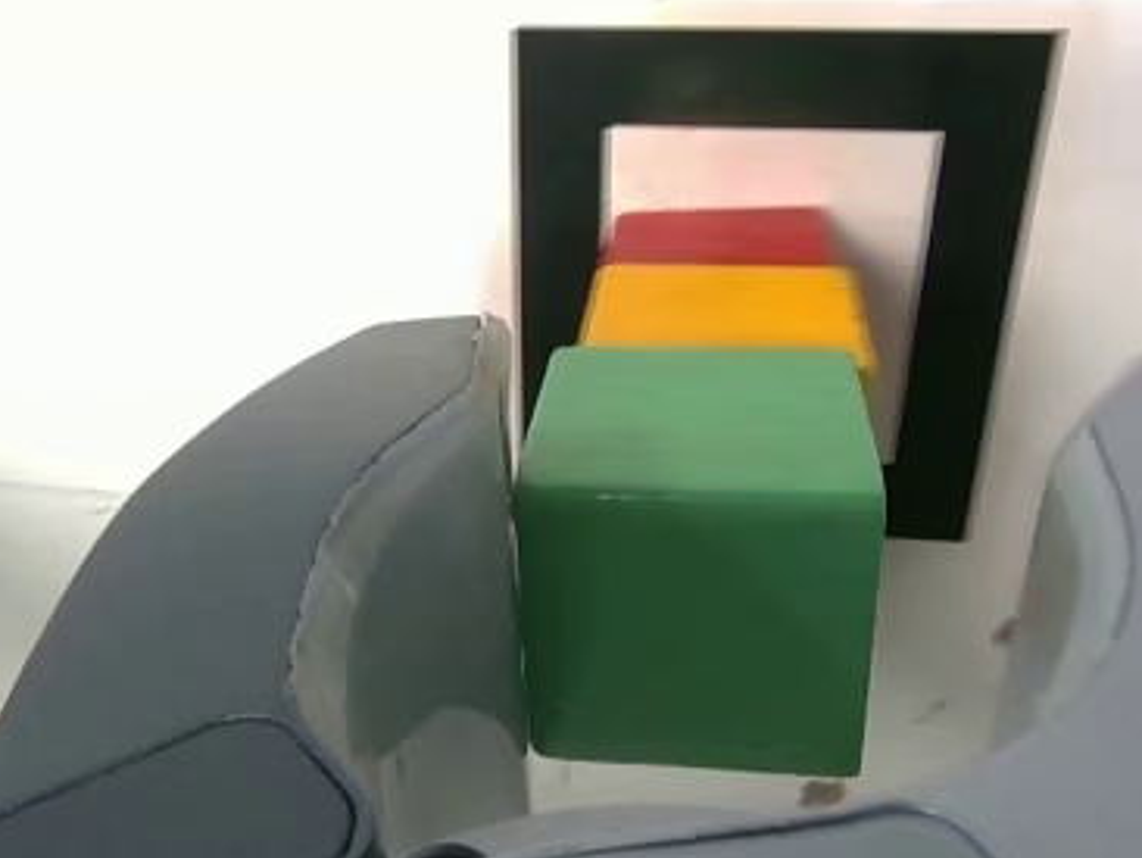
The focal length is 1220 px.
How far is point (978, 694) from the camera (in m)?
0.279
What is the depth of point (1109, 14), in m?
0.209
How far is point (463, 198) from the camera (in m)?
0.245
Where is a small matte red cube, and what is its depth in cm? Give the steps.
Pixel: (728, 235)
Edge pixels: (610, 235), (831, 235)
Span in the image = 831 - 610 = 221 px
Physical span ≈ 4.1 cm
Depth = focal length · physical span / span in the image = 1220 · 4.1 / 221 = 22.6 cm
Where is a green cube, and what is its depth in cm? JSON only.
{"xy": [700, 488], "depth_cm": 12.3}
